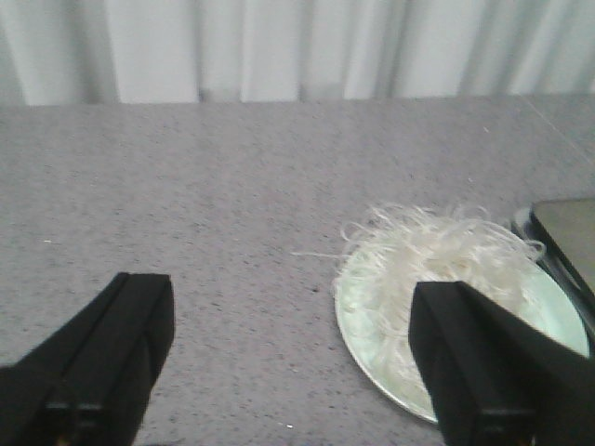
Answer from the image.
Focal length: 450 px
What depth would a depth sensor at the camera report for the point at x=120, y=228? Roughly is fine. About 17 inches.
depth of the point at x=279, y=185
Roughly is fine. About 19 inches.
Which lies at the greater depth: the point at x=418, y=84 or the point at x=197, y=203? The point at x=418, y=84.
